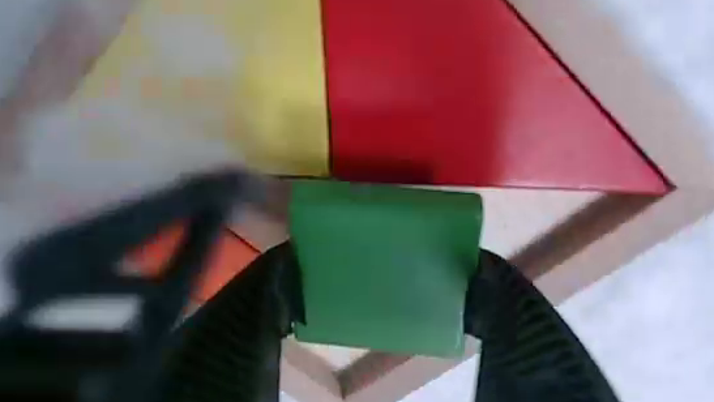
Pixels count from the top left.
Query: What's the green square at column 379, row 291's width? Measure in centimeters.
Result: Around 3.4cm across.
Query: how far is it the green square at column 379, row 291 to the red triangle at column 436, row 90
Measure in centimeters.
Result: Approximately 4.0cm.
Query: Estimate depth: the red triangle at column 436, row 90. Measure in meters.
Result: 0.106m from the camera.
